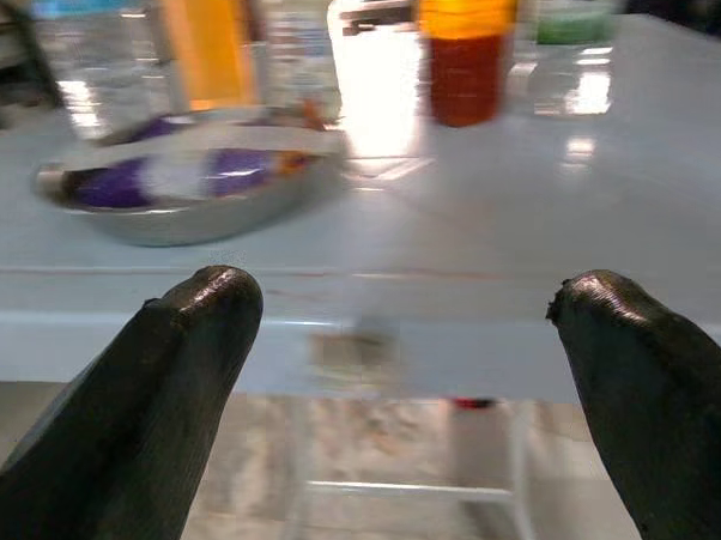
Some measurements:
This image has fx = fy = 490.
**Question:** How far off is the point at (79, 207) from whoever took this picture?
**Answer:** Around 23.4 cm

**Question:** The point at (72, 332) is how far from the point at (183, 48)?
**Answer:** Around 24.6 cm

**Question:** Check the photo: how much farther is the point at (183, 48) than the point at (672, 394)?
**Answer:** Around 29.0 cm

